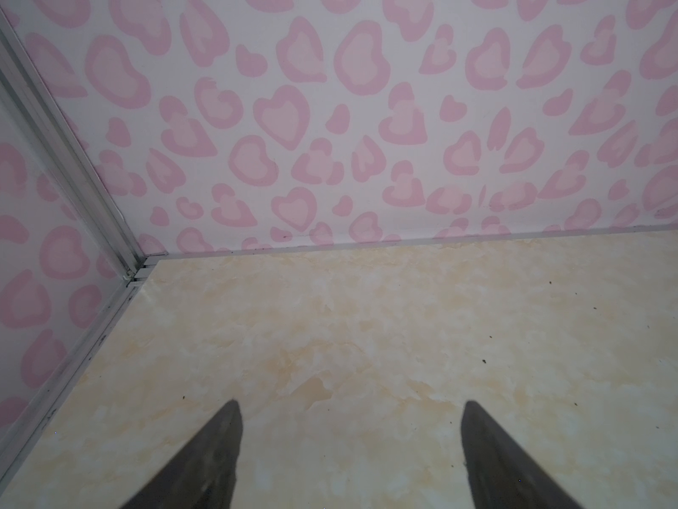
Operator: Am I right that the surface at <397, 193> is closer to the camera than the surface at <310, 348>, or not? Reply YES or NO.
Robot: NO
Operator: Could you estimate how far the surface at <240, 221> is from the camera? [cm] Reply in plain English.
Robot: From the lens, the surface at <240, 221> is about 48.0 centimeters away.
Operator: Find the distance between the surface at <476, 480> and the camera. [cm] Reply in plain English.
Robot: The surface at <476, 480> appears at a camera distance of 8.2 centimeters.
